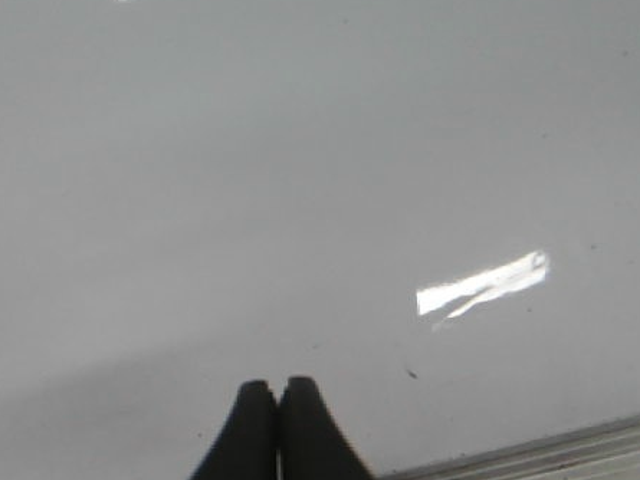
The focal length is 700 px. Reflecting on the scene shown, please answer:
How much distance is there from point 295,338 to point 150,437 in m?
0.05

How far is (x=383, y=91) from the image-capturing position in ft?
0.64

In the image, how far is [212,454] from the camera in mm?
90

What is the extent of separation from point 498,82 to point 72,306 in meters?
0.13

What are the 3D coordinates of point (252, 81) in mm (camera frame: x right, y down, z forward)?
(-19, -45, 196)

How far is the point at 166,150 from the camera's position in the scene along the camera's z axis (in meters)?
0.20

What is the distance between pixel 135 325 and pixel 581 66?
0.460 feet

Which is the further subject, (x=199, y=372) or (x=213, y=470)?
(x=199, y=372)

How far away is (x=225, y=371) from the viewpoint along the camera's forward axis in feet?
0.65

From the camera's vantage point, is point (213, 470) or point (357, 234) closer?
point (213, 470)

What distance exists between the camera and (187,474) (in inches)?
7.86

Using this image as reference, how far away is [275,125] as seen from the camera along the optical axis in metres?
0.20

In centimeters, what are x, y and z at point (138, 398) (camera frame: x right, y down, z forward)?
(-5.2, 4.6, 20.0)

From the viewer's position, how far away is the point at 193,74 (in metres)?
0.20

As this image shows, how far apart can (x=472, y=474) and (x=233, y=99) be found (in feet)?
0.40

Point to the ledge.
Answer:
(555,464)

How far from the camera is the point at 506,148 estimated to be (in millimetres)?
192
